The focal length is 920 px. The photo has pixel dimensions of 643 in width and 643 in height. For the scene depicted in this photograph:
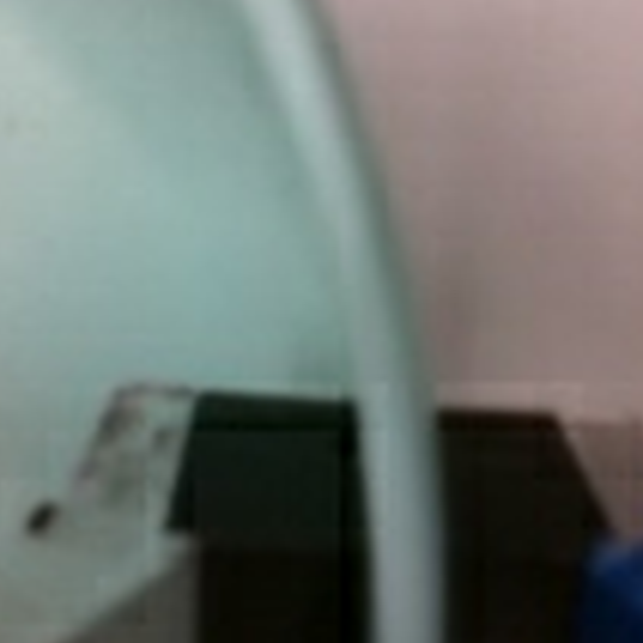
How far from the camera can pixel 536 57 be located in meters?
0.227

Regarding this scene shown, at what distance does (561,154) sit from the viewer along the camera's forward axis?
0.235 m

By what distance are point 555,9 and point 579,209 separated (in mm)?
49

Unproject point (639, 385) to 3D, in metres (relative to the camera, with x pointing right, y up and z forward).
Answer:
(0.085, -0.017, 0.243)

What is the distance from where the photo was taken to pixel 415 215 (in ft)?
0.792

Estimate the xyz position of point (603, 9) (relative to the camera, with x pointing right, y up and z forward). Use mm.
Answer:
(68, 76, 225)

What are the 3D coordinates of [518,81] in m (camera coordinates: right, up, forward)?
(0.049, 0.059, 0.229)

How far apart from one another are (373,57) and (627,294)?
0.296 feet

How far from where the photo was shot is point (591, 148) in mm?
233

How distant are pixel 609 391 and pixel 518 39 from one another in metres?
0.094

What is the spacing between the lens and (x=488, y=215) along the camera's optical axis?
240mm

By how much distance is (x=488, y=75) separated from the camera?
0.231 meters

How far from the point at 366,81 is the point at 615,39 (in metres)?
0.061

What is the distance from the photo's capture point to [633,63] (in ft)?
0.733

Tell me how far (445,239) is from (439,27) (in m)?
0.053

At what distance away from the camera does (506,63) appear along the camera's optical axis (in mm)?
229

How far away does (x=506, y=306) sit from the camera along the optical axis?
0.797 feet

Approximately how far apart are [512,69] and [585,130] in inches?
0.94
